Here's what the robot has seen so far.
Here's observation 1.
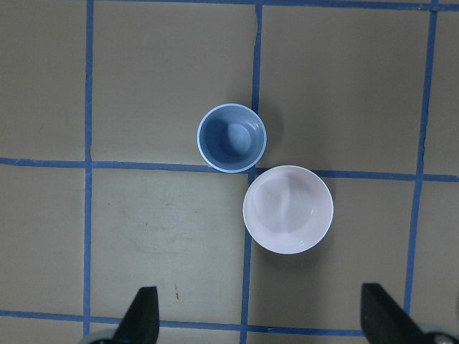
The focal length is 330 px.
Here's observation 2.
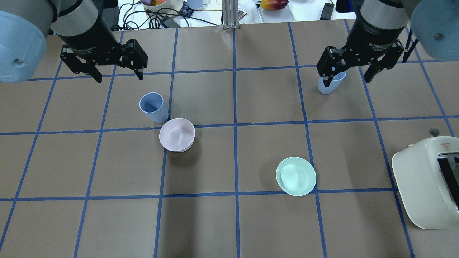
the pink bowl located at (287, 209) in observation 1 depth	48 centimetres
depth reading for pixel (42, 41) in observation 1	48 centimetres
